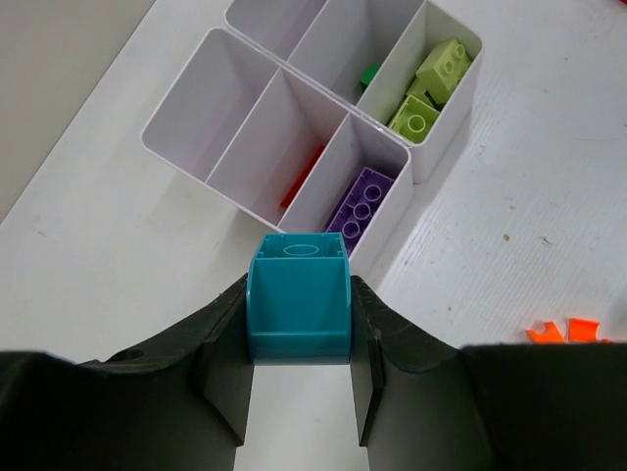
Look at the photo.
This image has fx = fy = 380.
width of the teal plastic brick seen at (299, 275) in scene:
33 millimetres
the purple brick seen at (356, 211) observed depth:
289 millimetres
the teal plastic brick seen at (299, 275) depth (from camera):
124 millimetres
